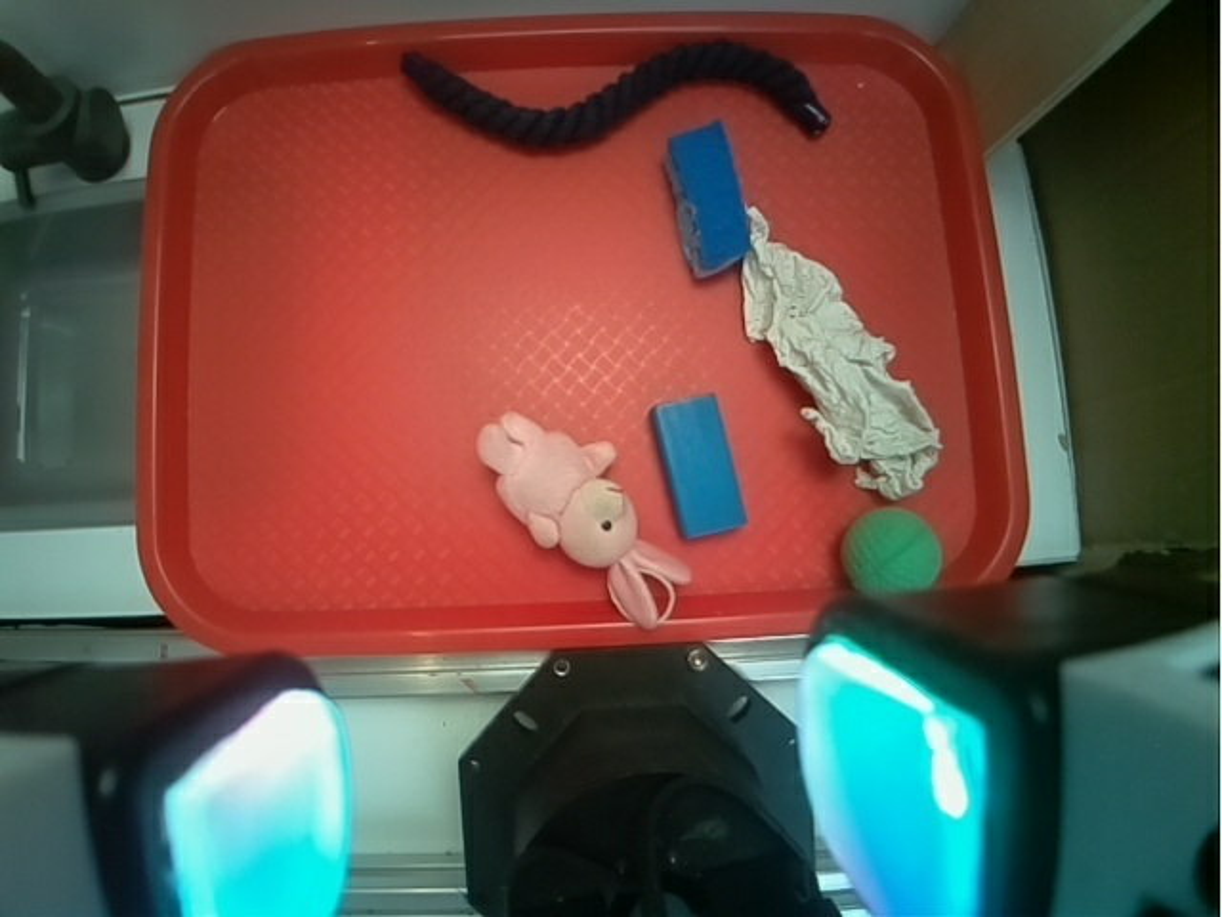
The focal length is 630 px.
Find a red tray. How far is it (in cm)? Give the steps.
Pixel: (346, 287)
Edges: (140, 355), (1002, 308)
Apparent size = √((1002 - 140)² + (355 - 308)²) = 863 px
True size ≈ 40.1 cm
Distance = focal length × true size / apparent size = 630 × 40.1 / 863 = 29.3 cm
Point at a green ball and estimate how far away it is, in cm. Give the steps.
Pixel: (890, 551)
Edges: (841, 550), (942, 550)
Apparent size = 942 - 841 = 101 px
True size ≈ 4.3 cm
Distance = focal length × true size / apparent size = 630 × 4.3 / 101 = 26.8 cm
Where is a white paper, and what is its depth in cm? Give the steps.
Pixel: (837, 365)
Edges: (751, 242), (922, 488)
Apparent size = √((922 - 751)² + (488 - 242)²) = 300 px
True size ≈ 13.8 cm
Distance = focal length × true size / apparent size = 630 × 13.8 / 300 = 29.0 cm
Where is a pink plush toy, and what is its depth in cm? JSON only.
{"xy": [566, 501], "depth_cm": 26.5}
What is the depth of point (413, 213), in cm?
29.3
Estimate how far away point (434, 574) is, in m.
0.28
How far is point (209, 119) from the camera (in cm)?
29.1
